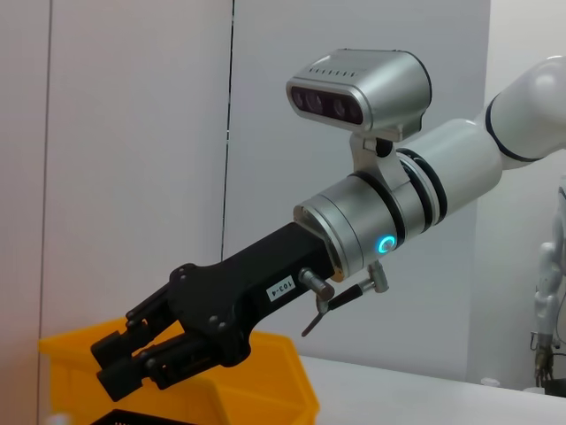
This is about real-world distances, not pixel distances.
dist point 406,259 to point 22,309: 21 inches
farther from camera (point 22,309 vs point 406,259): point 406,259
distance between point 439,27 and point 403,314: 17 inches
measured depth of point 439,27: 31 inches
